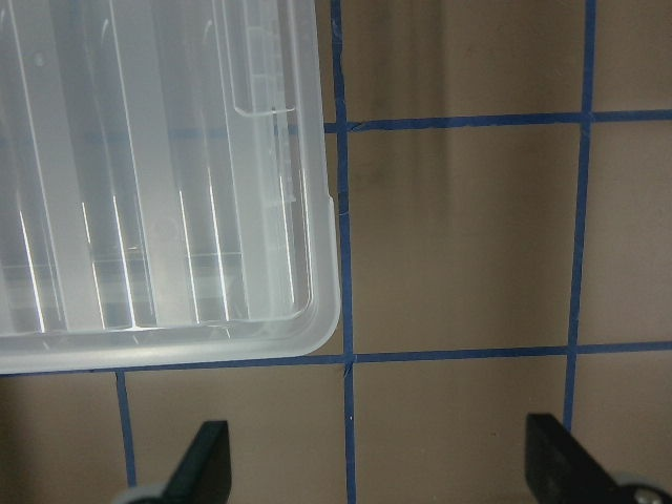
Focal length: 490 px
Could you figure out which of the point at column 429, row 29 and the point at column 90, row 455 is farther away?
The point at column 90, row 455 is further away.
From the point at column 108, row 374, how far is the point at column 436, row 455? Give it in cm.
I get 36.4 cm.
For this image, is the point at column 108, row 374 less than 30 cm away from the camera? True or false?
false
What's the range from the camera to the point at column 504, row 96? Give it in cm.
46.3 cm from the camera.
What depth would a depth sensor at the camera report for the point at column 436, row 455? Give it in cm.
53.7 cm, roughly.
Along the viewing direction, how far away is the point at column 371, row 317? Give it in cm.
Somewhere near 50.6 cm.
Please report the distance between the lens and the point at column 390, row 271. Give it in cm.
It's 49.7 cm away.
